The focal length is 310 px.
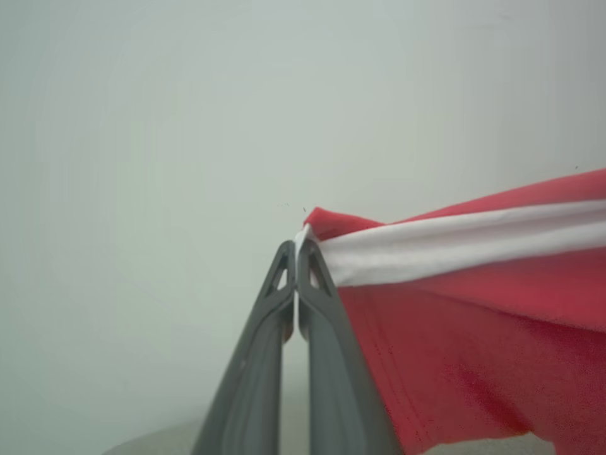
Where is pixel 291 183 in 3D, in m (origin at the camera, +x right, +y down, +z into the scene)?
(-0.021, -0.081, 0.569)

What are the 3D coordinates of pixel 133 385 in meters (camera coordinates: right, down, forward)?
(-0.339, 0.316, 0.574)

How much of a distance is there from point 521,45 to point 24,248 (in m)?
0.985

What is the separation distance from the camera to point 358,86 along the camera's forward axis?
55.8 centimetres

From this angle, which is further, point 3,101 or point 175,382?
point 175,382

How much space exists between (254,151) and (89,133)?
0.282 m

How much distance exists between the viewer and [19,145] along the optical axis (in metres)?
0.471

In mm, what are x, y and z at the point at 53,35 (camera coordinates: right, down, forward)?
(-393, -304, 458)

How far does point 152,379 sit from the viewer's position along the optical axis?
577 millimetres

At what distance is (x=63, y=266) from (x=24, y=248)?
0.243 feet

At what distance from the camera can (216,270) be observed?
57.2cm

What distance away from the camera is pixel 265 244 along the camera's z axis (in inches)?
22.72

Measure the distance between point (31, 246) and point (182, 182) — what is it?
298 millimetres

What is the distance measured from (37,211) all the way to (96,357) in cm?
29.5

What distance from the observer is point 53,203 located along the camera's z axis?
511 millimetres

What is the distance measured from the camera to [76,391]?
56.2 cm

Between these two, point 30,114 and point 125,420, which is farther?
point 125,420

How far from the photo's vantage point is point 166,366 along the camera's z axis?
0.577 metres

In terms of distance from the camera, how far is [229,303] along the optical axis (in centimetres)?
58.0

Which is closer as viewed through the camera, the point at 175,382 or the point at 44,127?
the point at 44,127

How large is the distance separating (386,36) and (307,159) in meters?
0.256
